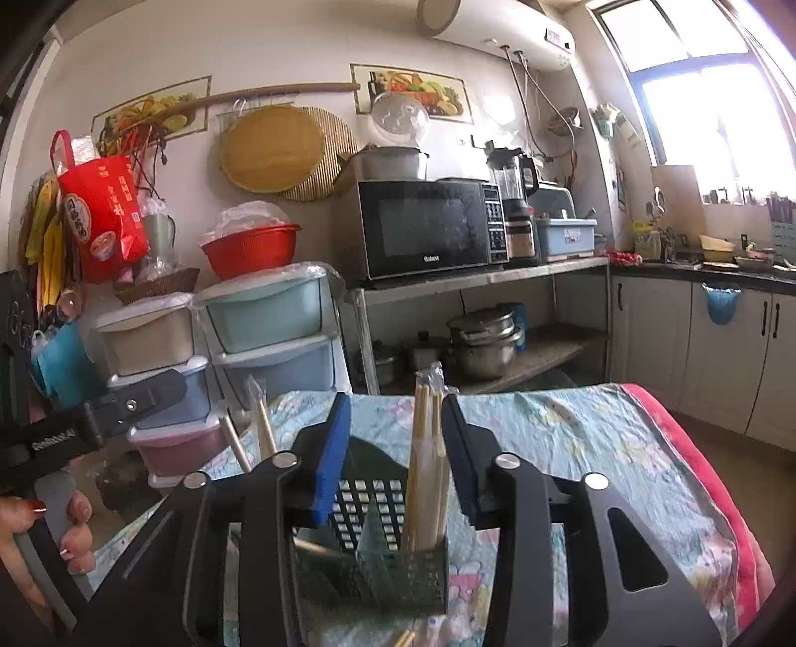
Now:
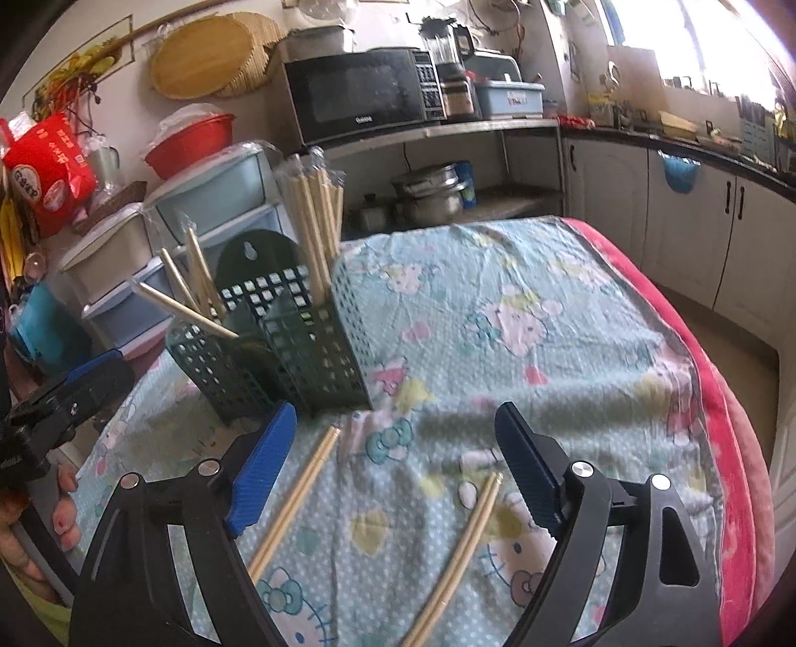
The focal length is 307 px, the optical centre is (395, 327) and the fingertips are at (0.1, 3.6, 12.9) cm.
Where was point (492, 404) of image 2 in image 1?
[565, 615]
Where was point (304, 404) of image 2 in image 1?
[376, 603]
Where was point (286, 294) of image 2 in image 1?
[373, 506]
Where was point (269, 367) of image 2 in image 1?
[343, 566]
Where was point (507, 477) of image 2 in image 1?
out of view
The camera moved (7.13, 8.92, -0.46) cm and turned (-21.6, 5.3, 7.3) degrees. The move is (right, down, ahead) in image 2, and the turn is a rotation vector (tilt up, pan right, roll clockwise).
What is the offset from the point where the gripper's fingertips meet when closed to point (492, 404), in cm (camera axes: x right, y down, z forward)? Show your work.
In image 1: (565, 615)
Lens distortion: too large to triangulate
Estimated depth ≈ 22.0 cm
Right of the camera ≈ 7.4 cm
Down from the camera ≈ 5.9 cm
From the fingertips = (right, down, depth) − fingertips = (7.4, 5.9, 22.0) − (0.1, 3.6, 12.9) = (7.3, 2.3, 9.1) cm
Between the fingers? no
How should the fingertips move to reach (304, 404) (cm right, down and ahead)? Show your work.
In image 1: (376, 603)
Lens distortion: too large to triangulate
Estimated depth ≈ 26.5 cm
Right of the camera ≈ -8.3 cm
Down from the camera ≈ 7.0 cm
From the fingertips = (right, down, depth) − fingertips = (-8.3, 7.0, 26.5) − (0.1, 3.6, 12.9) = (-8.4, 3.4, 13.6) cm
Between the fingers? no
